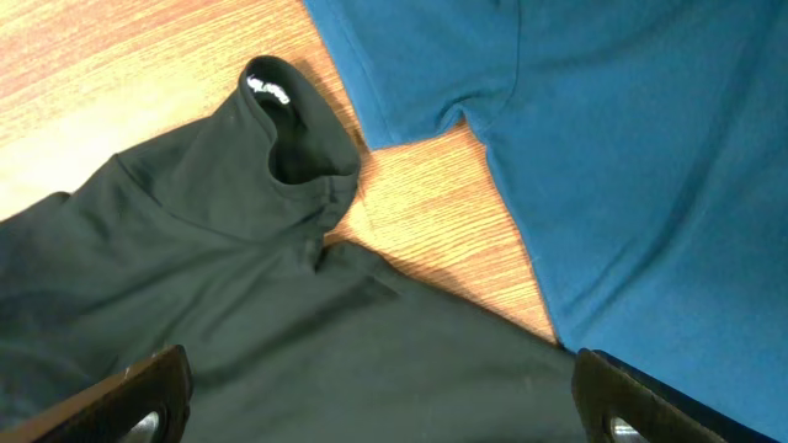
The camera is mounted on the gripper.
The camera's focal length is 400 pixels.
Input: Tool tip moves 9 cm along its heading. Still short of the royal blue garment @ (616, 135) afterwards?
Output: Yep
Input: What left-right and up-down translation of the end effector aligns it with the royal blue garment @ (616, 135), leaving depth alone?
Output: Right 16.2 cm / up 0.7 cm
